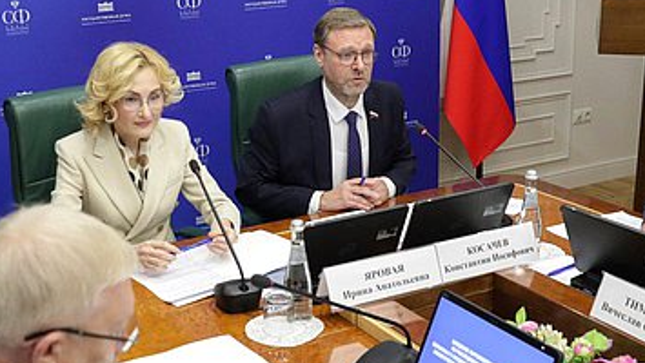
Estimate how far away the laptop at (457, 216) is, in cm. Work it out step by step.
Opposite edges: (401, 248), (513, 184)
True span ≈ 30.1 cm
Apparent span = √((513 − 401)² + (248 − 184)²) = 129 px
Focal length ≈ 900 px
Distance = focal length × true span / apparent span = 900 × 30.1 / 129 = 210.0 cm
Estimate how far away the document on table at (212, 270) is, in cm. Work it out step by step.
Opposite edges: (150, 292), (286, 238)
True span ≈ 36.8 cm
Apparent span = √((286 − 150)² + (292 − 238)²) = 146 px
Distance = focal length × true span / apparent span = 900 × 36.8 / 146 = 226.8 cm
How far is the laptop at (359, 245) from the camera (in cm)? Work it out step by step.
Opposite edges: (304, 246), (407, 220)
True span ≈ 23.2 cm
Apparent span = √((407 − 304)² + (246 − 220)²) = 106 px
Distance = focal length × true span / apparent span = 900 × 23.2 / 106 = 197.0 cm
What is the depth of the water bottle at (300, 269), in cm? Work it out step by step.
Opposite edges: (292, 221), (301, 319)
True span ≈ 21.6 cm
Apparent span = √((301 − 292)² + (319 − 221)²) = 98 px
Distance = focal length × true span / apparent span = 900 × 21.6 / 98 = 198.4 cm
